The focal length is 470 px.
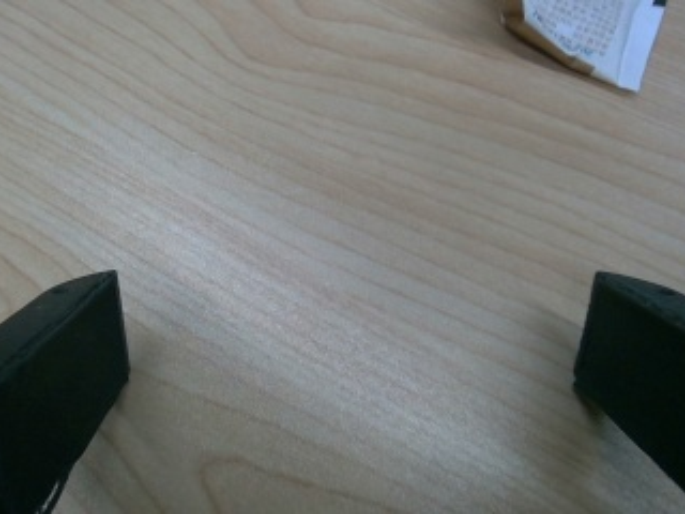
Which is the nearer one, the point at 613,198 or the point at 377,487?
the point at 377,487

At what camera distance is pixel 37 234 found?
0.10m

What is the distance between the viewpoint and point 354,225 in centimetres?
11.1

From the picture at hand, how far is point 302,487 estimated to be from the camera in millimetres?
86

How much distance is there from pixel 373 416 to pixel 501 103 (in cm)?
9.0

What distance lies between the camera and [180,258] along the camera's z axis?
10.5 centimetres

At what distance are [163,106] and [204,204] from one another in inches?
1.37

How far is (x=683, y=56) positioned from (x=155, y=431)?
17.2cm

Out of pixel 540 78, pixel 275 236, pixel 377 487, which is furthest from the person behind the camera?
pixel 540 78

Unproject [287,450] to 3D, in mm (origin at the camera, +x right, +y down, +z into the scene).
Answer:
(-11, 37, 89)

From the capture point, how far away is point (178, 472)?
3.38 inches

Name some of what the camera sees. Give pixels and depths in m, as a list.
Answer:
- loose sachet [591,33]: 0.136 m

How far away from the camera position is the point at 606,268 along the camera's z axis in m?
0.11

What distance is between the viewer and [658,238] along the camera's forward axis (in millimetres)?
114

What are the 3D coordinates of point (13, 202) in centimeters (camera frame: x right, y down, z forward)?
(-8.1, -1.3, 10.9)

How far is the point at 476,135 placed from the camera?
125 mm

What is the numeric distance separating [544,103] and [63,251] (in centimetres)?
13.0

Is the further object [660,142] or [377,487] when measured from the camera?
[660,142]
